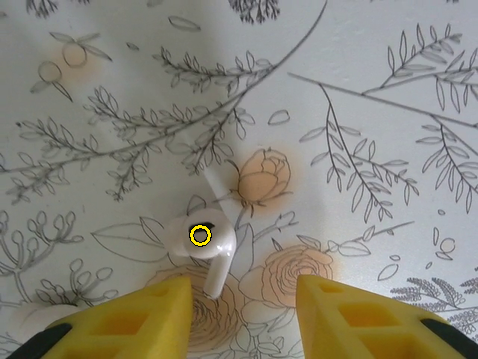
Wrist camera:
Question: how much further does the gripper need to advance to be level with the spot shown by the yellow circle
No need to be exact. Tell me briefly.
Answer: That'd be 1 cm.

